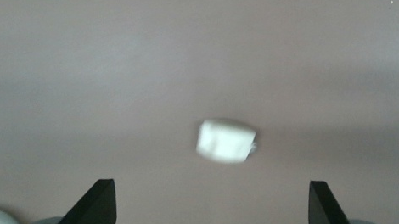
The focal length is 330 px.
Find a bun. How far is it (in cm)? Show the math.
Position in the image: (225, 141)
Endpoints: (198, 137), (256, 146)
Size in the image = sqrt((256 - 198)^2 + (146 - 137)^2) = 59 px
Physical size: about 6.8 cm
Depth = focal length * physical size / size in the image = 330 * 6.8 / 59 = 38.0 cm
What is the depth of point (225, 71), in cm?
38.4
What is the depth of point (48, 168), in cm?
39.9
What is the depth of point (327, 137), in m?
0.378
